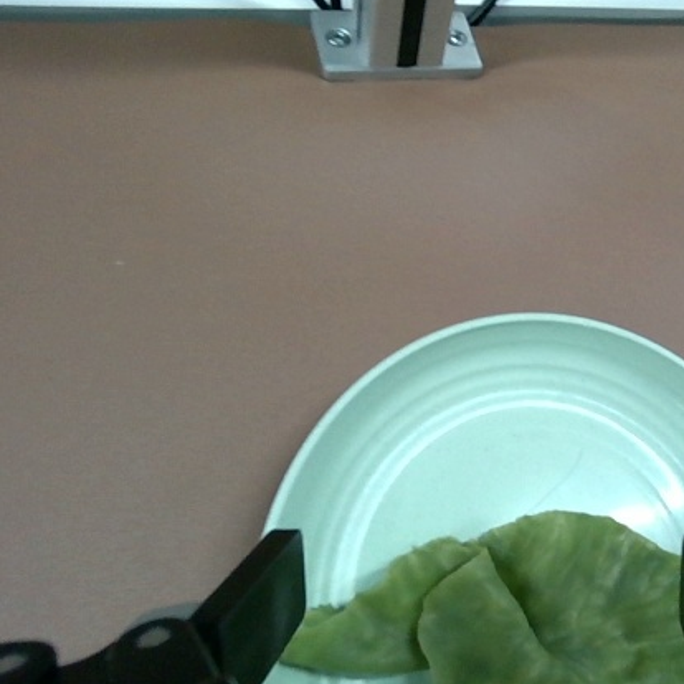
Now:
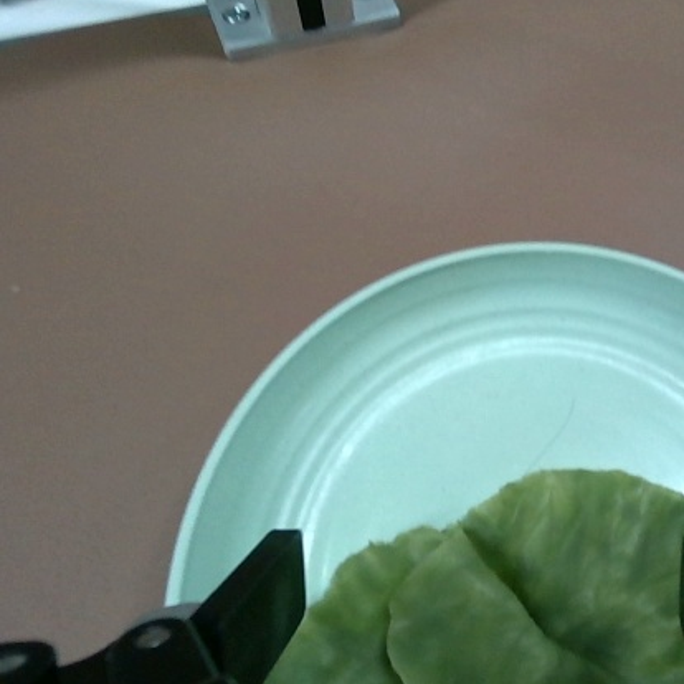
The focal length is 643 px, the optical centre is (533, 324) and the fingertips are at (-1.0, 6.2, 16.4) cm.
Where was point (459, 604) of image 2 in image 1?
[479, 609]
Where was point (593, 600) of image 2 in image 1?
[576, 619]
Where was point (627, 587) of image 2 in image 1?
[602, 612]
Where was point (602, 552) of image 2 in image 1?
[588, 582]
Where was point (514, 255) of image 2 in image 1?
[549, 323]
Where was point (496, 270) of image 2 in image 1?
[533, 331]
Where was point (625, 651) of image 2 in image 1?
[595, 664]
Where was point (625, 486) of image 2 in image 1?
[612, 531]
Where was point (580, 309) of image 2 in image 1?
[599, 376]
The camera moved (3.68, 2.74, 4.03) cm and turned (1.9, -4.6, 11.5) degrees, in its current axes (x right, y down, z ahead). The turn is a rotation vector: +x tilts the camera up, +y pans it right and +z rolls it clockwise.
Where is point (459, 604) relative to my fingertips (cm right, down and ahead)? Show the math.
Same point in image 1: (479, 609)
Lens distortion: small
Without the rotation = (479, 609) rotated by (-1.9, 4.6, -11.5) degrees = (591, 635)
Disparity in x = 591 - 459 = 132 px
Pixels from centre = 591 - 533 = 58 px
Depth = (focal length · move right - pixels from centre · move ahead) / disparity = (643 · 3.68 - 58 · 4.03) / 132 = (2366.24 - 233.74) / 132 = 2132.5 / 132 = 16.2 cm
Right of the camera = (x - centre x) · depth / focal length = (459 - 533) · 16.2 / 643 = -1.9 cm
Down from the camera = (y - centre y) · depth / focal length = (604 - 324) · 16.2 / 643 = 7.1 cm
From the fingertips = (right, down, depth) - fingertips = (-1.9, 7.1, 16.2) - (-1.0, 6.2, 16.4) = (-0.9, 0.9, -0.2) cm
Is that point where the fingertips would close? yes
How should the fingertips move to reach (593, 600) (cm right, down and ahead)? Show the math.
Same point in image 1: (576, 619)
Lens distortion: small
Without the rotation = (576, 619) rotated by (-1.9, 4.6, -11.5) degrees = (691, 629)
Disparity in x = 691 - 593 = 98 px
Pixels from centre = 691 - 533 = 158 px
Depth = (focal length · move right - pixels from centre · move ahead) / disparity = (643 · 3.68 - 158 · 4.03) / 98 = (2366.24 - 636.74) / 98 = 1729.5 / 98 = 17.6 cm
Right of the camera = (x - centre x) · depth / focal length = (593 - 533) · 17.6 / 643 = 1.6 cm
Down from the camera = (y - centre y) · depth / focal length = (600 - 324) · 17.6 / 643 = 7.6 cm
From the fingertips = (right, down, depth) - fingertips = (1.6, 7.6, 17.6) - (-1.0, 6.2, 16.4) = (2.6, 1.4, 1.2) cm
Is that point where the fingertips would close? maybe
